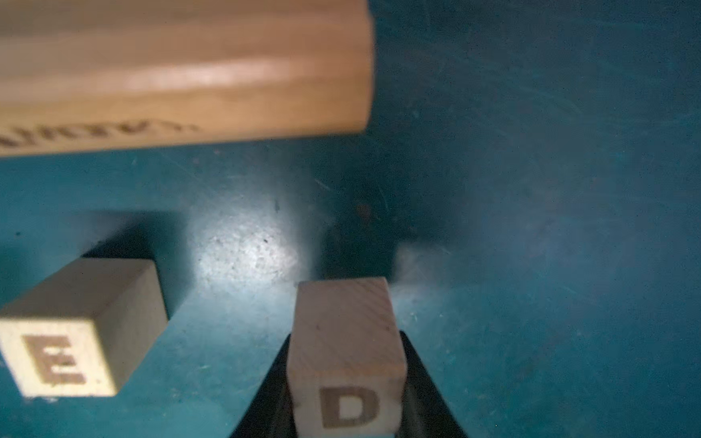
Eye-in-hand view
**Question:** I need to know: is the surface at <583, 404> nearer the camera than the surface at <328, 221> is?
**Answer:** no

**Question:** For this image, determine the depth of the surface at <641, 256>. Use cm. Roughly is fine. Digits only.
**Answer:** 11

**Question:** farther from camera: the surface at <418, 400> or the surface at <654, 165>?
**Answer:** surface at <654, 165>

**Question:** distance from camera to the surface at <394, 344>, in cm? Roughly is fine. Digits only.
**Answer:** 8

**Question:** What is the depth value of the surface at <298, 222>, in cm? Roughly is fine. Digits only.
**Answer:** 10

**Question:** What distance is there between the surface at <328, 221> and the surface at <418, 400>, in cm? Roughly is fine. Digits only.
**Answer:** 6

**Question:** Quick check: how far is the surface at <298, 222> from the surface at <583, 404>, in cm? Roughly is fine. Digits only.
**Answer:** 16

